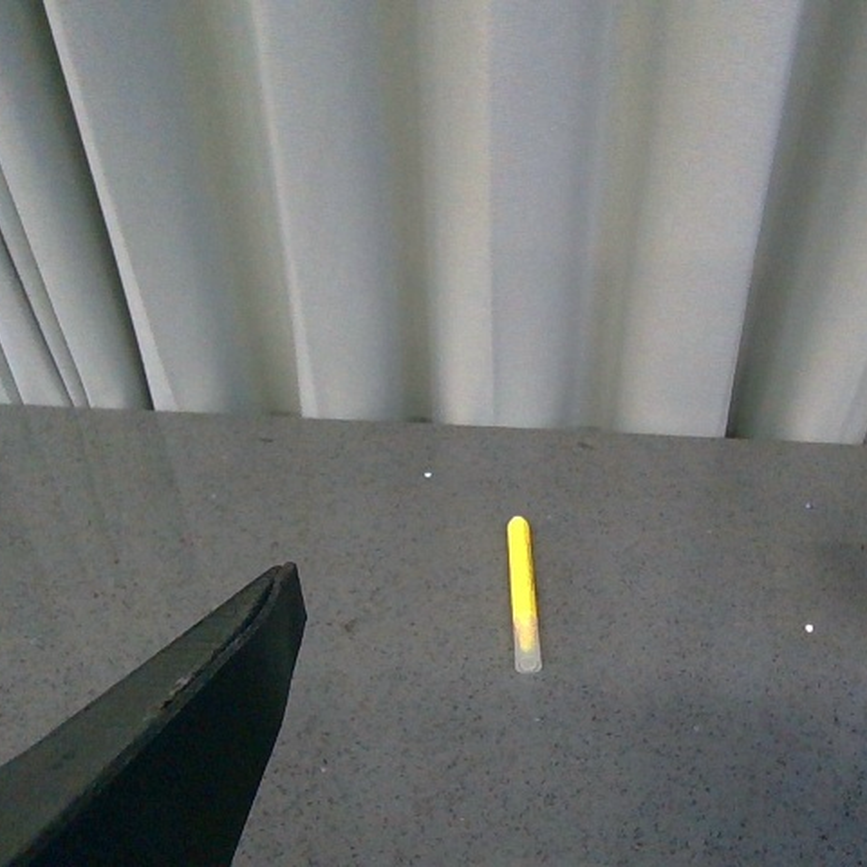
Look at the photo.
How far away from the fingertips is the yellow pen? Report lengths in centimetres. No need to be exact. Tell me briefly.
37 centimeters away.
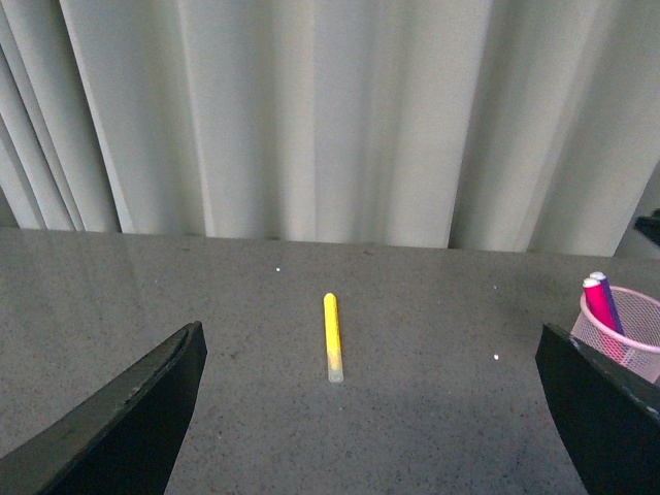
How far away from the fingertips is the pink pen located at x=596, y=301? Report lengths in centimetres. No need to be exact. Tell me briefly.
39 centimeters away.
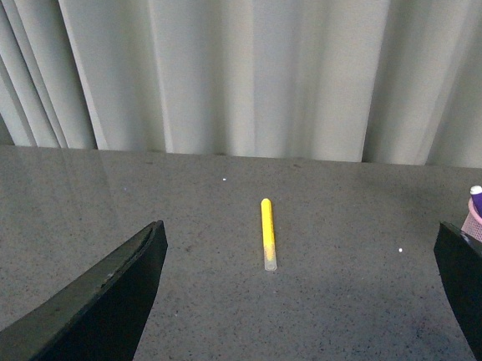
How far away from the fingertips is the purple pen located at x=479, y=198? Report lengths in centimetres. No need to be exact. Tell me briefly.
38 centimeters away.
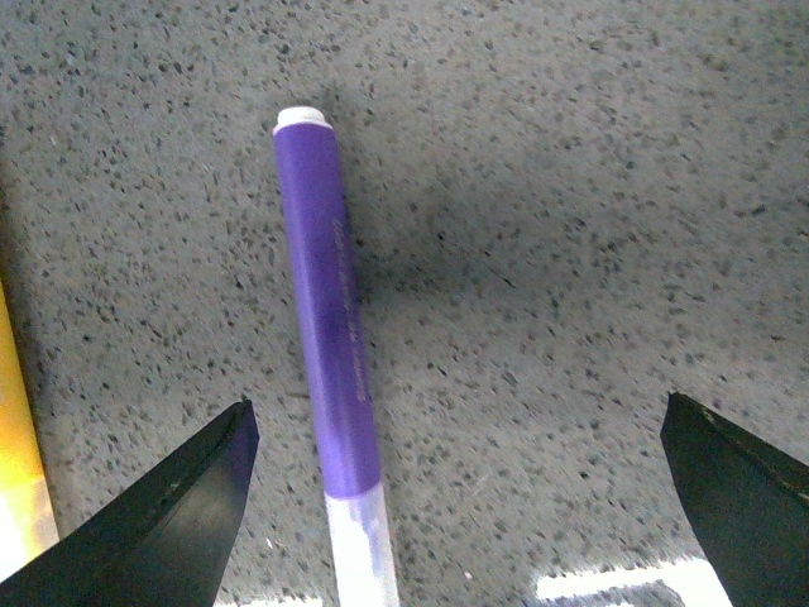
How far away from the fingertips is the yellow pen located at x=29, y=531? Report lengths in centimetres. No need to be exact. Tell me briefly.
12 centimeters away.
